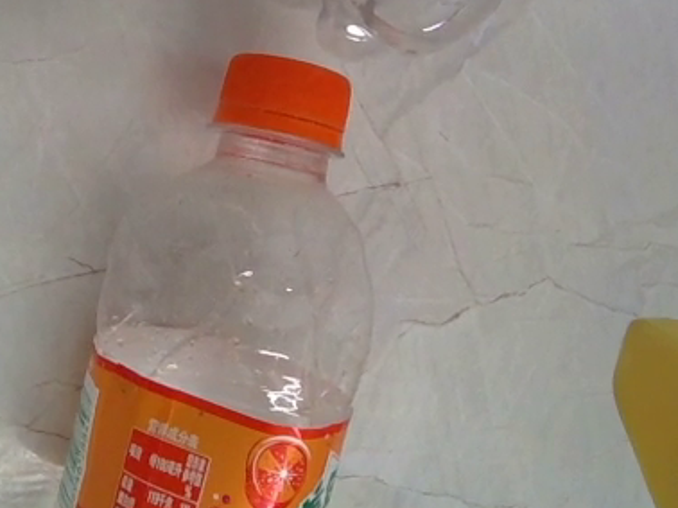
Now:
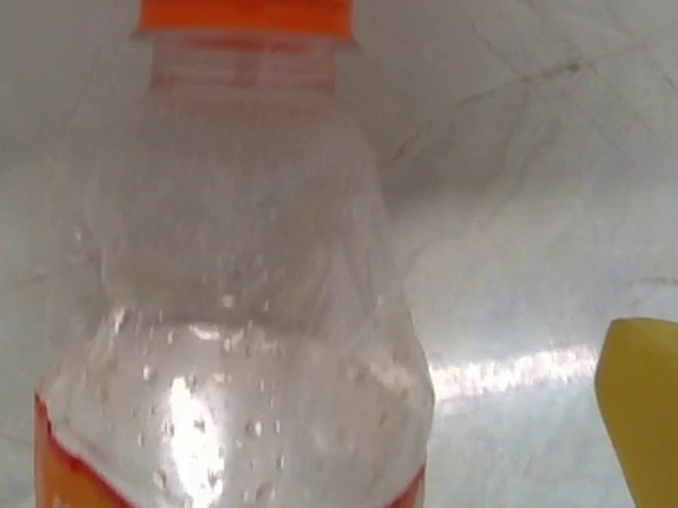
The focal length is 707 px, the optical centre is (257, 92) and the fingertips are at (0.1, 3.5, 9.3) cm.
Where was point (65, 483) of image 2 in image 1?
[166, 410]
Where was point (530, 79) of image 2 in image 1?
[375, 188]
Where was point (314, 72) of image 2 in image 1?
[311, 165]
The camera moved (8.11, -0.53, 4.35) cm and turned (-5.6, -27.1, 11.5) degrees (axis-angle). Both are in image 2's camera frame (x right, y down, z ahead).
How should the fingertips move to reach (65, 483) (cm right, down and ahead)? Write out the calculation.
In image 1: (166, 410)
Lens distortion: small
Without the rotation = (166, 410) rotated by (5.6, 27.1, -11.5) degrees = (569, 327)
Disparity in x = 569 - 65 = 504 px
Pixels from centre = 569 - 257 = 312 px
Depth = (focal length * move right - pixels from centre * move ahead) / disparity = (707 * 8.11 - 312 * 4.35) / 504 = (5733.77 - 1357.2) / 504 = 4376.57 / 504 = 8.7 cm
Right of the camera = (x - centre x) * depth / focal length = (65 - 257) * 8.7 / 707 = -2.4 cm
Down from the camera = (y - centre y) * depth / focal length = (483 - 92) * 8.7 / 707 = 4.8 cm
Offset = (right, down, depth) - fingertips = (-2.4, 4.8, 8.7) - (0.1, 3.5, 9.3) = (-2.5, 1.3, -0.6) cm
Between the fingers? maybe
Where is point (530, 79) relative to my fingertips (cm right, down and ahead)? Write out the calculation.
In image 1: (375, 188)
Lens distortion: small
Without the rotation = (375, 188) rotated by (5.6, 27.1, -11.5) degrees = (792, 61)
Disparity in x = 792 - 530 = 262 px
Pixels from centre = 792 - 257 = 535 px
Depth = (focal length * move right - pixels from centre * move ahead) / disparity = (707 * 8.11 - 535 * 4.35) / 262 = (5733.77 - 2327.25) / 262 = 3406.52 / 262 = 13.0 cm
Right of the camera = (x - centre x) * depth / focal length = (530 - 257) * 13.0 / 707 = 5.0 cm
Down from the camera = (y - centre y) * depth / focal length = (79 - 92) * 13.0 / 707 = -0.2 cm
Offset = (right, down, depth) - fingertips = (5.0, -0.2, 13.0) - (0.1, 3.5, 9.3) = (4.9, -3.7, 3.7) cm
Between the fingers? no
